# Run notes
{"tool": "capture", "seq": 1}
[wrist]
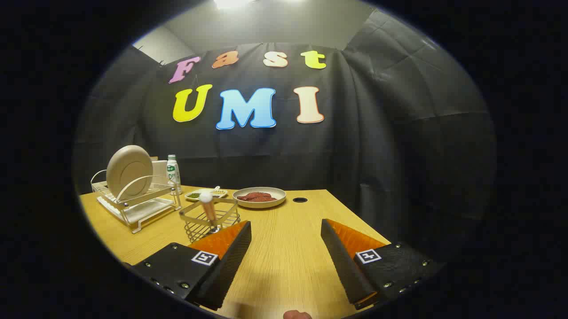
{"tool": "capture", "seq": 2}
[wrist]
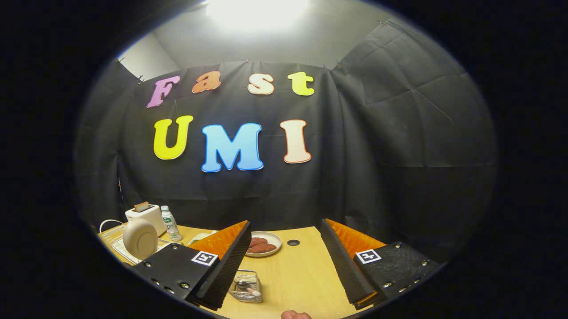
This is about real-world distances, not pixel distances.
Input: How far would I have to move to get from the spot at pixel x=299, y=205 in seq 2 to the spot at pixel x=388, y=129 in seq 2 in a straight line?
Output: ~0.695 metres
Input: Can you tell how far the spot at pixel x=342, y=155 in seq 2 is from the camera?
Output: ~0.878 metres
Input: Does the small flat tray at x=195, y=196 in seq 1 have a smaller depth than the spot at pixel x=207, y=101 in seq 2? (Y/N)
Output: Y
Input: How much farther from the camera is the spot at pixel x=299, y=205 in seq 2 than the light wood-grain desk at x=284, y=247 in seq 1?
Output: 0.620 metres
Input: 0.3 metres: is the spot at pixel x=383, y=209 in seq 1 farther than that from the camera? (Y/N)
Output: Y
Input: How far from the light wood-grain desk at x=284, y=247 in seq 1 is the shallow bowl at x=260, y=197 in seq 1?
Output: ~0.312 metres
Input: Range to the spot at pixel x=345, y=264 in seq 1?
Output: ~0.068 metres
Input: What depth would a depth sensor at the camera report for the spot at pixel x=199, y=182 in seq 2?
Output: ~0.719 metres
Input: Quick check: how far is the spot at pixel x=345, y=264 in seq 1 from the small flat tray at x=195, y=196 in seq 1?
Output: ~0.579 metres
